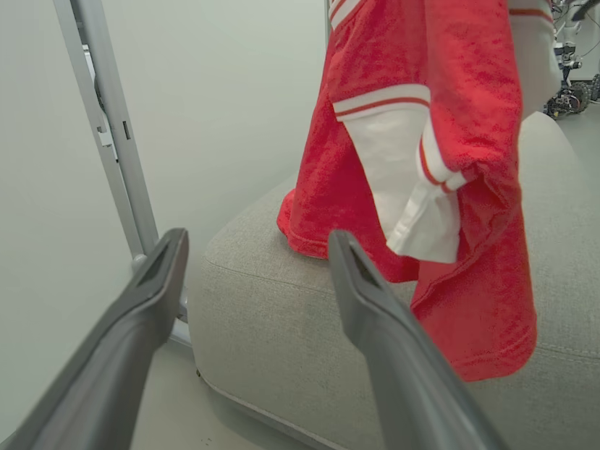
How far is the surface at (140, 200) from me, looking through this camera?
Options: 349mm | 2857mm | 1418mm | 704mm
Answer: 704mm
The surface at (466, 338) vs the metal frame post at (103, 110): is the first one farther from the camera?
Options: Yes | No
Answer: No
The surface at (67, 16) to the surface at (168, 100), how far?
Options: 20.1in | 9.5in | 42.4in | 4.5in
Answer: 9.5in
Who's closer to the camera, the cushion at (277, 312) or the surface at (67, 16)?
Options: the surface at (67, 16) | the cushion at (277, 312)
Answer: the cushion at (277, 312)
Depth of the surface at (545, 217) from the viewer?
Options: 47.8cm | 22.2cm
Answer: 47.8cm
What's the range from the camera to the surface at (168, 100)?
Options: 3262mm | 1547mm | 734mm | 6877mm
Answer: 734mm
